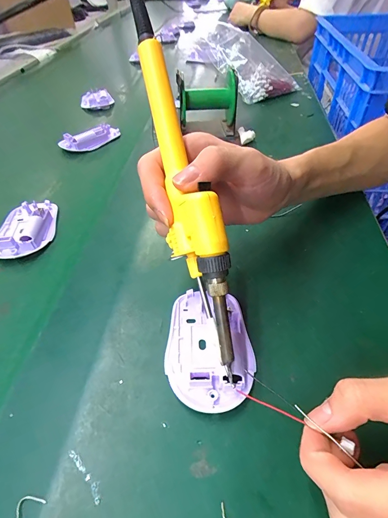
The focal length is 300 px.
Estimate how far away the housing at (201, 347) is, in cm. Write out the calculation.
Edges: (208, 296), (209, 414)
Physical size ≈ 8.9 cm
Size in pixels = √((209 - 208)² + (414 - 296)²) = 118 px
Distance = focal length × physical size / size in pixels = 300 × 8.9 / 118 = 22.6 cm
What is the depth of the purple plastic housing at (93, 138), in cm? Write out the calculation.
Edges: (59, 147), (119, 131)
Physical size ≈ 9.9 cm
Size in pixels = √((119 - 59)² + (147 - 131)²) = 62 px
Distance = focal length × physical size / size in pixels = 300 × 9.9 / 62 = 47.9 cm
